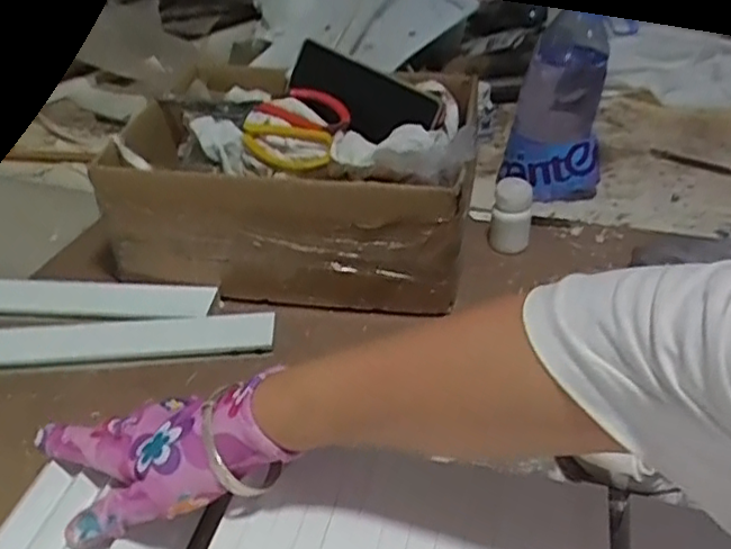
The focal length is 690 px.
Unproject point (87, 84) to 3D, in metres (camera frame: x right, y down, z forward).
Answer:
(-0.412, -0.281, 1.019)

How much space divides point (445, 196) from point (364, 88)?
23.7 cm

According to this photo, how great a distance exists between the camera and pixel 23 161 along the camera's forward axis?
896mm

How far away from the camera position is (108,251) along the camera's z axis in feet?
2.16

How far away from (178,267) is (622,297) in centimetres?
43.8

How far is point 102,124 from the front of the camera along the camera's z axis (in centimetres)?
100.3

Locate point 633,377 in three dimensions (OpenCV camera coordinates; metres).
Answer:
(0.107, 0.041, 0.275)

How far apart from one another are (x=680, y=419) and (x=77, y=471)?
1.181 feet

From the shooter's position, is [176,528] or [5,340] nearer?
[176,528]

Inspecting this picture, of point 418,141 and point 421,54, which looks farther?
point 421,54

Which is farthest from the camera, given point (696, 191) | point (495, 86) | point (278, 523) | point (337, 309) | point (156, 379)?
point (495, 86)

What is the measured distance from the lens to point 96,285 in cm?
64.1

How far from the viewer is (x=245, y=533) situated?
389 mm

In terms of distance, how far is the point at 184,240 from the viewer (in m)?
0.60

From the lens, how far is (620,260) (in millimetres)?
674

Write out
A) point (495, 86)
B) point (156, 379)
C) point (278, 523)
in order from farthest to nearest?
point (495, 86) → point (156, 379) → point (278, 523)

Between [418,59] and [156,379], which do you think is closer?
[156,379]

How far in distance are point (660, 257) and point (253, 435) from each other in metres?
0.46

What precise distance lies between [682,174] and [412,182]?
38.6 cm

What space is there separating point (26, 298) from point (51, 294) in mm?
24

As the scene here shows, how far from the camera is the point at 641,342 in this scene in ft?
0.89

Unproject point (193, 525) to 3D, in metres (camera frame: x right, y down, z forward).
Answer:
(-0.103, 0.151, 0.414)

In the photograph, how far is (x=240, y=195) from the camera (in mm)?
560
